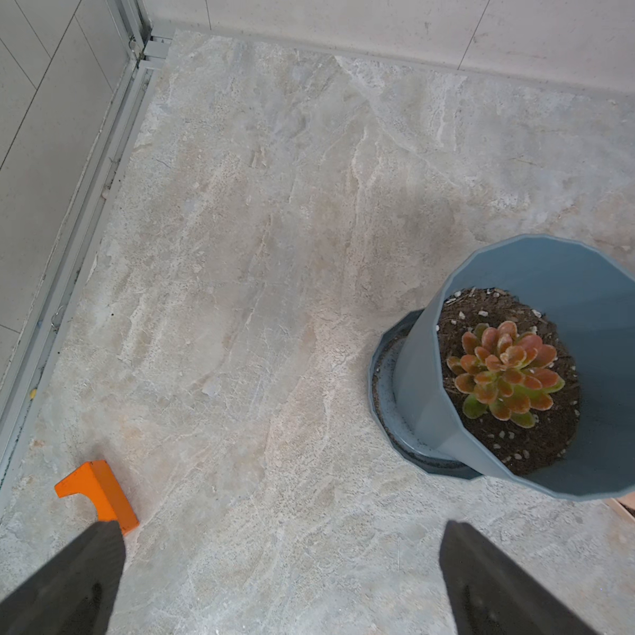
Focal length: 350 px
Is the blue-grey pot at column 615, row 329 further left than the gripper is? No.
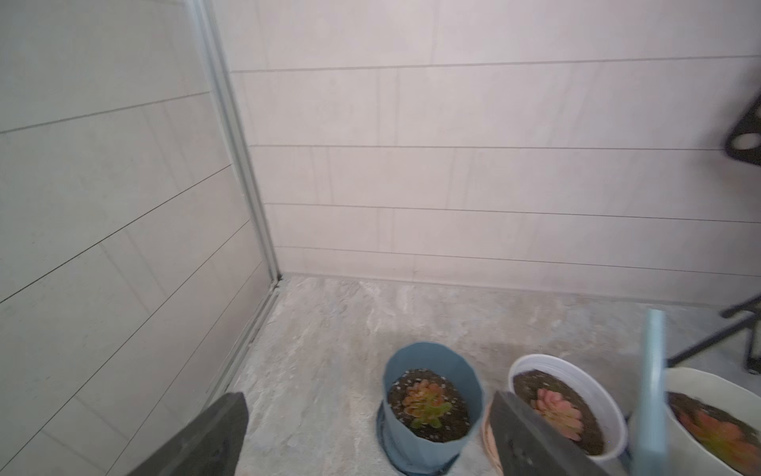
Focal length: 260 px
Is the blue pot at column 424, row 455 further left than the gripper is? No.
